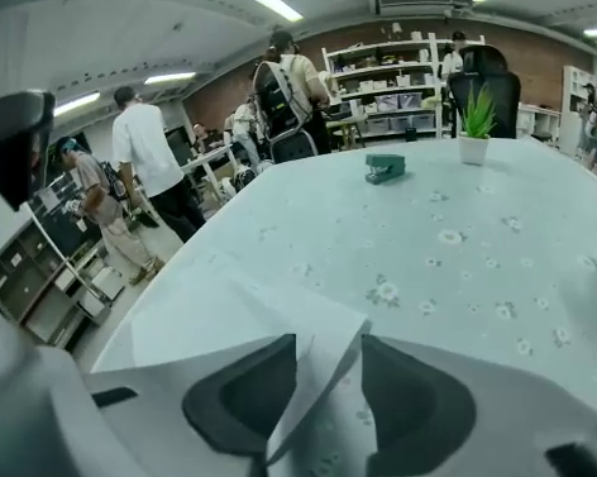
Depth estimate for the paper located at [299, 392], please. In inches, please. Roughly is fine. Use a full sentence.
The camera is separated from the paper located at [299, 392] by 4 in.
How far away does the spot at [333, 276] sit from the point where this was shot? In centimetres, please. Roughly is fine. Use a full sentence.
Looking through the camera, the spot at [333, 276] is about 15 cm away.
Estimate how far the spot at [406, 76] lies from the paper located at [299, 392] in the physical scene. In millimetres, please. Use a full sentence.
The distance of the paper located at [299, 392] from the spot at [406, 76] is about 4509 mm.
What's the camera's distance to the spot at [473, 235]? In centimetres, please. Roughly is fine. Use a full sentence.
In this image, the depth of the spot at [473, 235] is roughly 13 cm.
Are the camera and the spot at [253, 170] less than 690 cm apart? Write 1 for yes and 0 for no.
1
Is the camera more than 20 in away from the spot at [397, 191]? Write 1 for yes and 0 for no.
0
